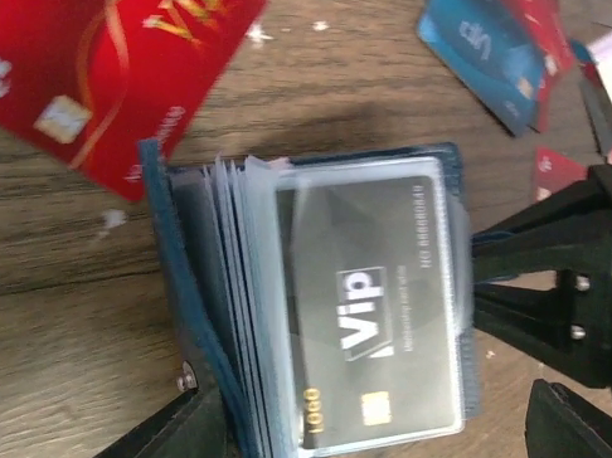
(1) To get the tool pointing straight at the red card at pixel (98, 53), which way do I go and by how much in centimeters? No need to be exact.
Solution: left by 8cm and up by 6cm
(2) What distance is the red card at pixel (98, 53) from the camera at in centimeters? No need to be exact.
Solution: 14cm
